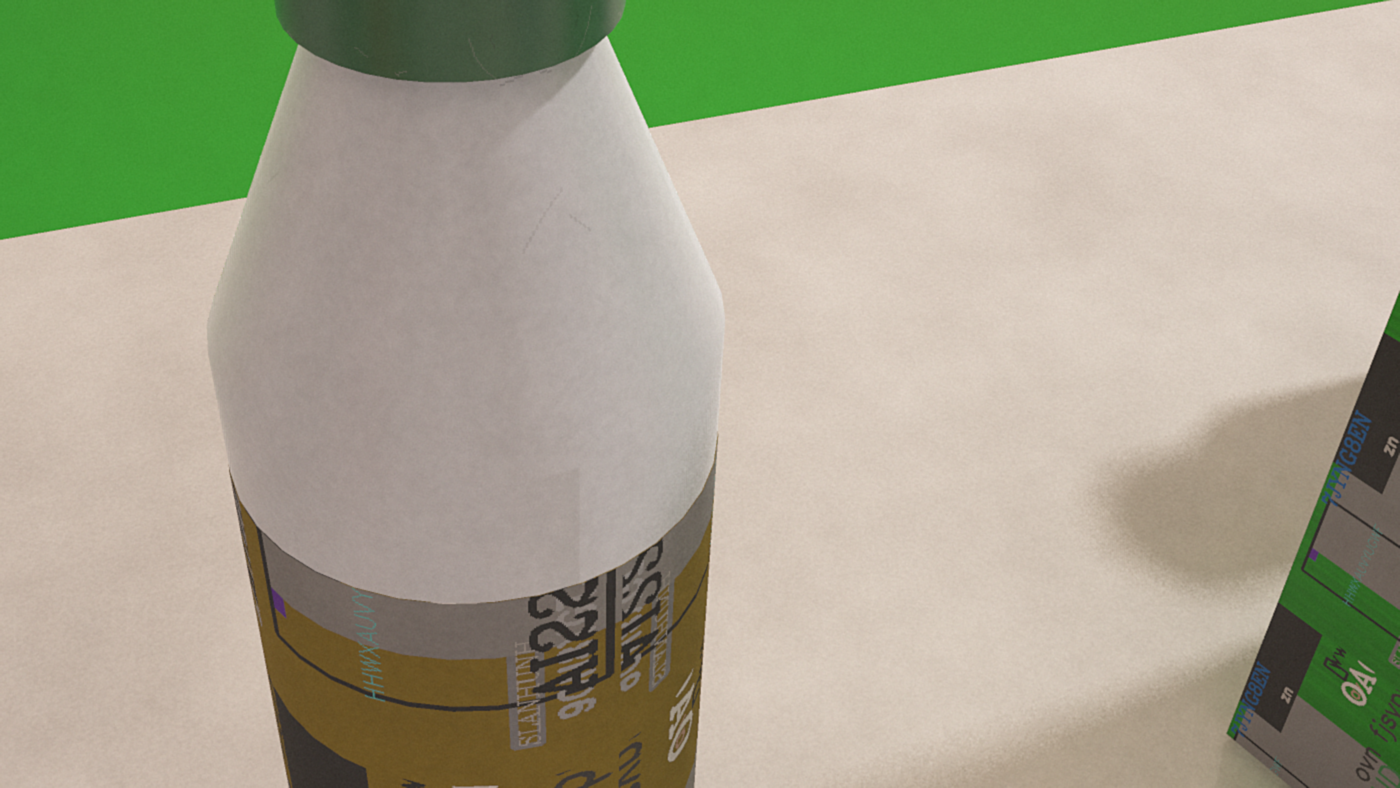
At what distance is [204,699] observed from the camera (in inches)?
10.32

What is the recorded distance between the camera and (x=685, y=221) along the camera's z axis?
0.528ft

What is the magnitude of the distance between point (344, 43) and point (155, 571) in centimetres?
17.3

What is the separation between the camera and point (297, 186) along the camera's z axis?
14.4 cm

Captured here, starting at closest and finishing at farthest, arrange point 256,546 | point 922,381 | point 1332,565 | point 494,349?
point 494,349 < point 256,546 < point 1332,565 < point 922,381

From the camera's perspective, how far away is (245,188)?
1.44 metres

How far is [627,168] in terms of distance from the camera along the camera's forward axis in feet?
0.49

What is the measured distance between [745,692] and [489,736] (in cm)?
10.3

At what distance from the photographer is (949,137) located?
0.40 metres

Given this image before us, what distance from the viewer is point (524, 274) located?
0.467 ft

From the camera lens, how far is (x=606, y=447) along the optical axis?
0.15 m

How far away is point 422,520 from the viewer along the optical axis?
150mm

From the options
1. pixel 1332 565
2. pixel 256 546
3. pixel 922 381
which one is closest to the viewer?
pixel 256 546

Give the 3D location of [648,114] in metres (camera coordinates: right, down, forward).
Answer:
(-0.048, -0.263, 1.568)

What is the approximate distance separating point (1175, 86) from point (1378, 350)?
22.6cm

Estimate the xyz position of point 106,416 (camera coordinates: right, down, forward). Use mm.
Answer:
(-111, 4, 312)

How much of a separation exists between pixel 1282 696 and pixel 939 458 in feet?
0.27

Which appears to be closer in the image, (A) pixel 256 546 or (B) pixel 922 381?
(A) pixel 256 546

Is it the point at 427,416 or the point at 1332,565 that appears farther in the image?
the point at 1332,565

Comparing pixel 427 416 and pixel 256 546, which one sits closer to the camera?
pixel 427 416

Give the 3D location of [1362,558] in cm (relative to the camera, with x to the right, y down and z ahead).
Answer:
(9.1, 2.3, 22.9)

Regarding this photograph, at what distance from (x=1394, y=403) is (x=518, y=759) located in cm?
12.2

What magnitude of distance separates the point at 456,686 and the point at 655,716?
27 mm
